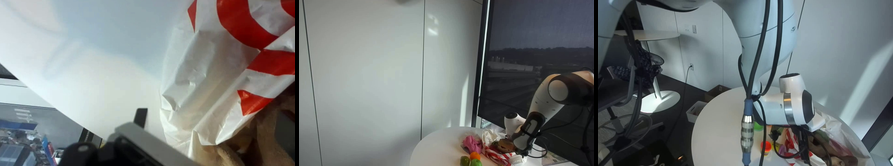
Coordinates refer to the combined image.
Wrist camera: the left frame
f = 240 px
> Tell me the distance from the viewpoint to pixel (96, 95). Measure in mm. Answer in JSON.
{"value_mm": 322}
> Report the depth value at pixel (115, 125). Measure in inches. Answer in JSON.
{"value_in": 14.5}
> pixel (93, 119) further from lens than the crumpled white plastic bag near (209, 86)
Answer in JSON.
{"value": true}
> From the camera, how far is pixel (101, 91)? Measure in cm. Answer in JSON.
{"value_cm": 31.7}
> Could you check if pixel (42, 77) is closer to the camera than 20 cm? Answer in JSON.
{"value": false}
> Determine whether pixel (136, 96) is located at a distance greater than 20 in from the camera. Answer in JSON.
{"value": false}
